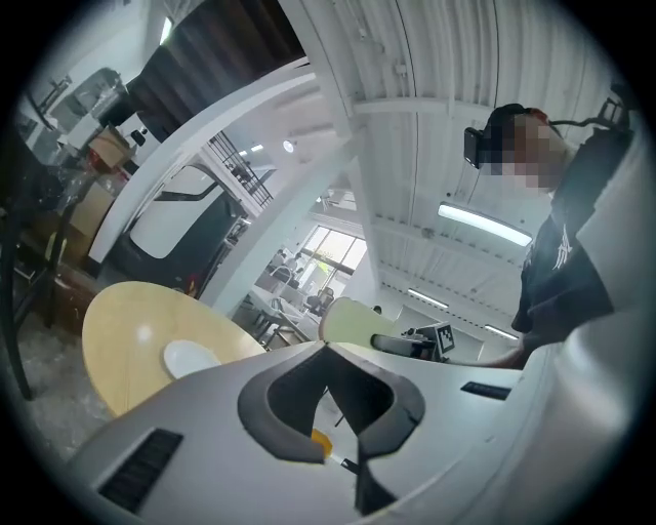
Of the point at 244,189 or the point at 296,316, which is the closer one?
the point at 296,316

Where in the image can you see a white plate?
[190, 360]

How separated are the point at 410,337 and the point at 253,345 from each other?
0.583 meters

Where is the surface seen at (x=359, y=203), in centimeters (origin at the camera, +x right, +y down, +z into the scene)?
(50.7, -97.2, 234.9)

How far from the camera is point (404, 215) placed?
232.1cm

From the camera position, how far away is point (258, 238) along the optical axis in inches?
41.01

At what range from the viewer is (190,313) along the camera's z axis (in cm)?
42.0

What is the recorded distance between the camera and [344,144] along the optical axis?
52.90 inches

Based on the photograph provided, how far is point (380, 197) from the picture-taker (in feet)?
7.547

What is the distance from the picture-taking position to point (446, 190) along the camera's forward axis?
151.6 centimetres

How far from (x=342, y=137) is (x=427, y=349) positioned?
1.928 meters

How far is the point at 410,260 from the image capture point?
131.07 inches

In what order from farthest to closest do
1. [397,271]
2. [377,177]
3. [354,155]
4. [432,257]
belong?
[397,271] → [432,257] → [377,177] → [354,155]

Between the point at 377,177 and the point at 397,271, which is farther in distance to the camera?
the point at 397,271

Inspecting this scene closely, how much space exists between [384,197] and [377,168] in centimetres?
50.4

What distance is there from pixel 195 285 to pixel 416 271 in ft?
13.605

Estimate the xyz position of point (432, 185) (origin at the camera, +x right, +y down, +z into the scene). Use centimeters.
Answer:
(129.7, -98.6, 158.9)

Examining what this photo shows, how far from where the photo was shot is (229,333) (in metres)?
0.508
